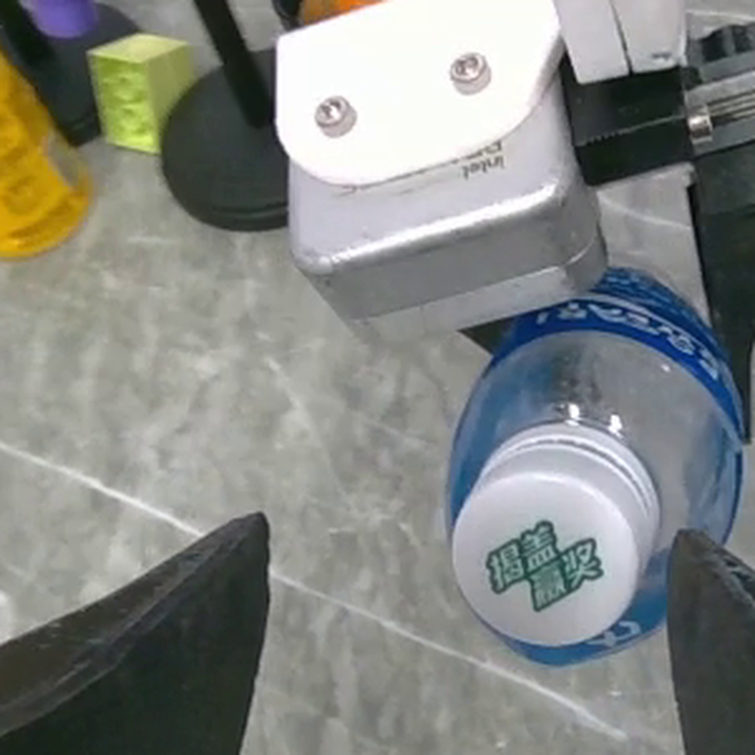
Operator: With the camera turning rightward, would whatever is at the centre of the current view leave the shot later or earlier than the bottle @ x=597, y=439?
Robot: earlier
Operator: In a list sorted by increasing x-coordinate, would an object exactly at the image centre come after or before the bottle @ x=597, y=439?
Robot: before
Operator: If we cropped this photo down to only its left half, would the white cap @ x=552, y=547 still be in it?
Robot: no
